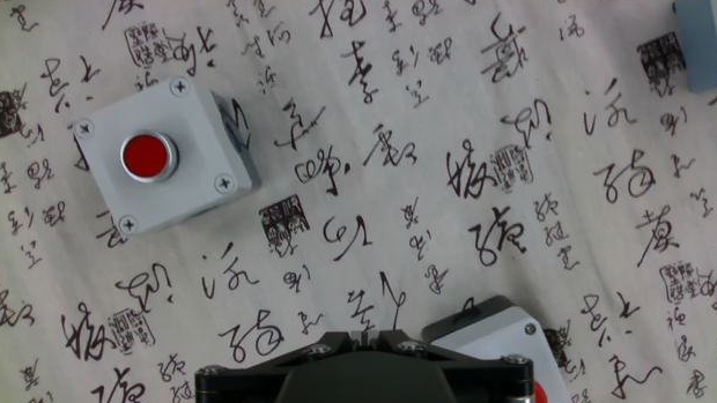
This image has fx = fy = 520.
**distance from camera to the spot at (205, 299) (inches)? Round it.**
15

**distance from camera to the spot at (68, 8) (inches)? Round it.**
15

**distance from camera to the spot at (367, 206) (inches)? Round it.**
15

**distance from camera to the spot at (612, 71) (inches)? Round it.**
15

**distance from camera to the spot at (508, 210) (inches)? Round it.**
15

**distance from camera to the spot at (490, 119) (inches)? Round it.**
15

